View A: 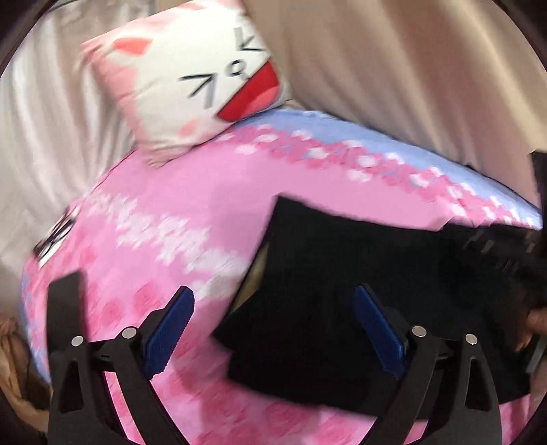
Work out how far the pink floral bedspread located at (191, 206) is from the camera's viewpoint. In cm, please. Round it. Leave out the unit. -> 27
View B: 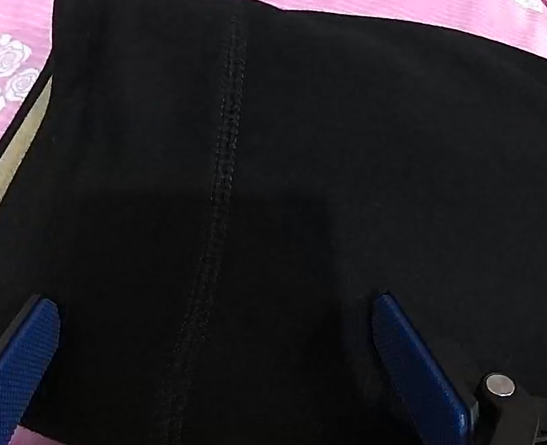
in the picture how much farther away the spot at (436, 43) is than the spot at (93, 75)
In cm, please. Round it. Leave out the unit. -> 4
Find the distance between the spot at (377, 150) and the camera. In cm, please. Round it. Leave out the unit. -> 15
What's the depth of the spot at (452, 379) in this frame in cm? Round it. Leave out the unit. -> 8
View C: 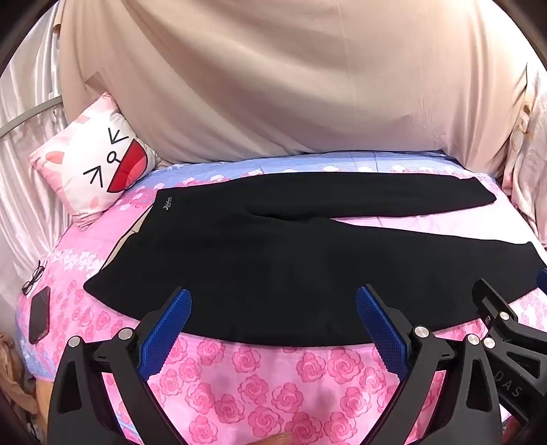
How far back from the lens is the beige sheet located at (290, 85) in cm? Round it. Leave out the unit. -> 38
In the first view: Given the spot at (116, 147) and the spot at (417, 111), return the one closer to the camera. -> spot at (417, 111)
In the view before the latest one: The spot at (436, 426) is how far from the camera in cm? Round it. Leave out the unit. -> 8
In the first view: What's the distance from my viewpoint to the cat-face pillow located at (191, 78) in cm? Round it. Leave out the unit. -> 28
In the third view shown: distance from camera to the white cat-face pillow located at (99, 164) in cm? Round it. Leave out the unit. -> 45
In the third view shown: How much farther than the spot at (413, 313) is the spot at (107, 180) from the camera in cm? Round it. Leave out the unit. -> 29
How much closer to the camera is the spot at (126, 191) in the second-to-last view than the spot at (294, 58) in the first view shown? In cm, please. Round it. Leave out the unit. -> 22
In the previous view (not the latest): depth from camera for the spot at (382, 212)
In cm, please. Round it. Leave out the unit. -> 14
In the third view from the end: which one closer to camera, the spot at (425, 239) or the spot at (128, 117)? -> spot at (425, 239)
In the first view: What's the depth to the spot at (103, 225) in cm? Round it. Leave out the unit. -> 25
